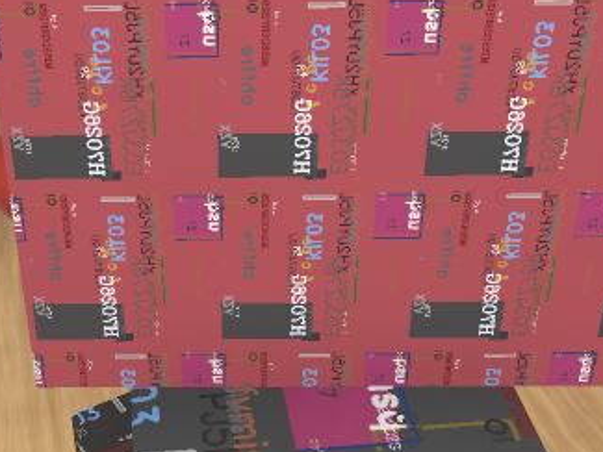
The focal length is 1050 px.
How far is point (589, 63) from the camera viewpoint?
1.021 feet

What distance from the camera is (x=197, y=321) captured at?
0.354 m

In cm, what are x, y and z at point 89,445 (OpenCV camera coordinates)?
(-9.4, 9.8, 46.3)

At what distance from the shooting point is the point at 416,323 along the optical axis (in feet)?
1.178

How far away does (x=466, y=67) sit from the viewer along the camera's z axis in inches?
12.19

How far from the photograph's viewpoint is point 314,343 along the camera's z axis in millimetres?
362

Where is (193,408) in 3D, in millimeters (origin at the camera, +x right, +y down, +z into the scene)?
(-37, 63, 362)

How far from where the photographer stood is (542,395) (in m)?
0.613

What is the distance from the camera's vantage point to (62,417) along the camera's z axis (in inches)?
22.97

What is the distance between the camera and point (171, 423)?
13.98 inches

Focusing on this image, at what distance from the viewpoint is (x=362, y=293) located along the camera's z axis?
0.351 metres
